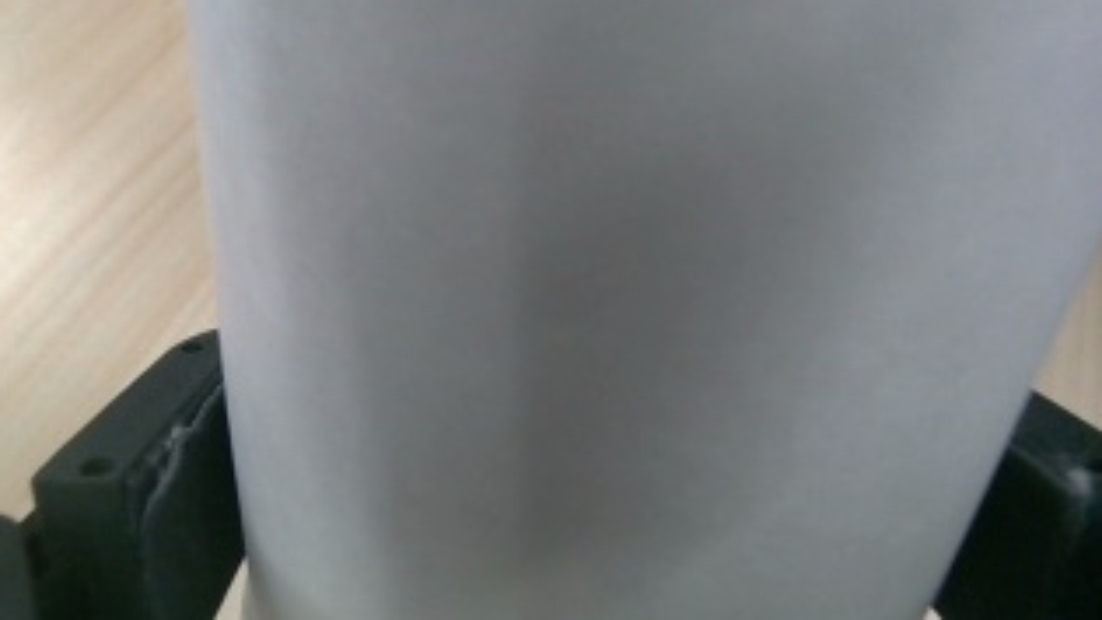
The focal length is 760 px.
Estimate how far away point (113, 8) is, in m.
0.347
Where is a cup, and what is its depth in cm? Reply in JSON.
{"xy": [652, 278], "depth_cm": 4.6}
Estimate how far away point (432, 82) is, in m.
0.043
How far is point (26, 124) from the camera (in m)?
0.309
